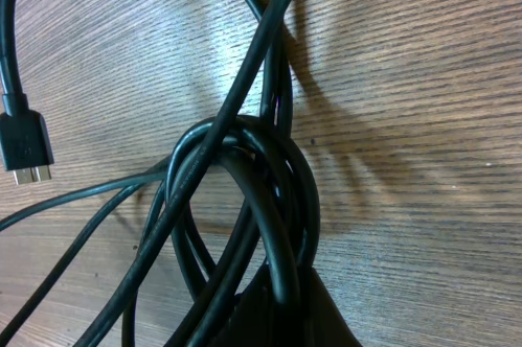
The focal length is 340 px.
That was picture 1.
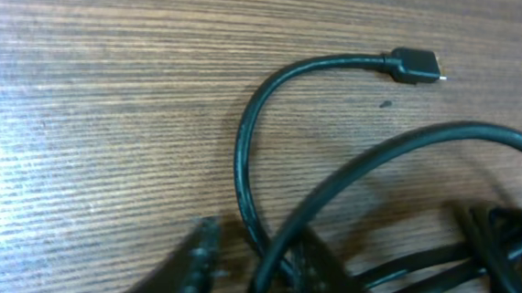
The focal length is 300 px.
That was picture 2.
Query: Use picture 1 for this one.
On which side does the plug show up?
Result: Left.
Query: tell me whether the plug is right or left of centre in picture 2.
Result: Right.
